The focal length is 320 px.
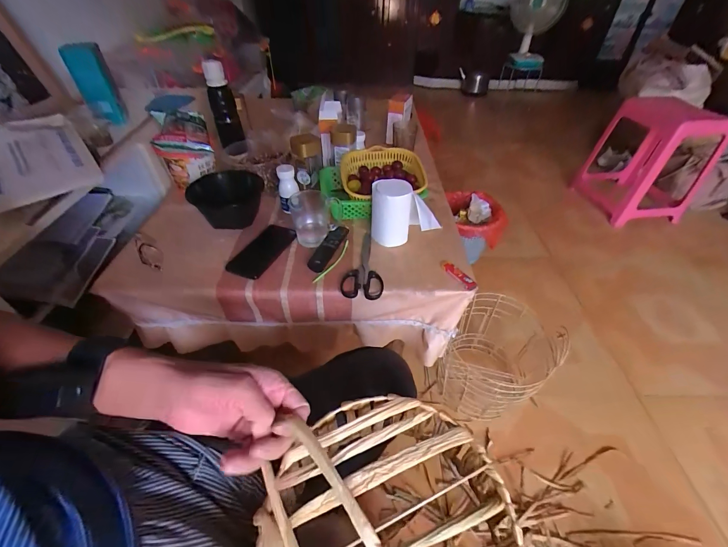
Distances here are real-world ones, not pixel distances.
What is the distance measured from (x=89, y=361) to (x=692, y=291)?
205.2 centimetres

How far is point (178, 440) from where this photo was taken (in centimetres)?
37.6

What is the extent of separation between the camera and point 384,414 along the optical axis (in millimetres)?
348

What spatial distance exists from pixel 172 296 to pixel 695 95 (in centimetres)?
241.4

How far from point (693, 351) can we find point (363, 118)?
1258 millimetres

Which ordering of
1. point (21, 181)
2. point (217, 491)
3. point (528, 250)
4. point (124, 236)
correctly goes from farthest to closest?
1. point (528, 250)
2. point (124, 236)
3. point (21, 181)
4. point (217, 491)

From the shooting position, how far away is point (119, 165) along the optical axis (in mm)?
894

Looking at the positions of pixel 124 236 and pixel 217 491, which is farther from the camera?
pixel 124 236

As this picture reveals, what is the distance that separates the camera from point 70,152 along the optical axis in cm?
67.3

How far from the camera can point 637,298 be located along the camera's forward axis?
1105 mm

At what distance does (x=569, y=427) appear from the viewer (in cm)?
83.6

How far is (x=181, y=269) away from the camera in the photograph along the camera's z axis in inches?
26.35

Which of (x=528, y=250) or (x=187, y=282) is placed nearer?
(x=187, y=282)

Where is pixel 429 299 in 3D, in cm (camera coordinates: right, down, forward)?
(12.6, 5.1, 62.6)

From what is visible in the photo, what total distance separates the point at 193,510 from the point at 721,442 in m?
1.223

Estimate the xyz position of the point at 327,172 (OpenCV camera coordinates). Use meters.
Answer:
(-0.095, -0.266, 0.853)

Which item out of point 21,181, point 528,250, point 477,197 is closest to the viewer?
point 21,181

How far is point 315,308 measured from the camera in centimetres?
63.8

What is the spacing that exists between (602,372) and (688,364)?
28.3cm

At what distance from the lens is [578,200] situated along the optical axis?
176.3 centimetres

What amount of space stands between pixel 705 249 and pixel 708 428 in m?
1.085

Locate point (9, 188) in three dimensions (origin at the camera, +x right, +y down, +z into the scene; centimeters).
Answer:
(-64.7, -15.6, 59.2)

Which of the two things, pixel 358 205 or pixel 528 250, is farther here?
pixel 528 250
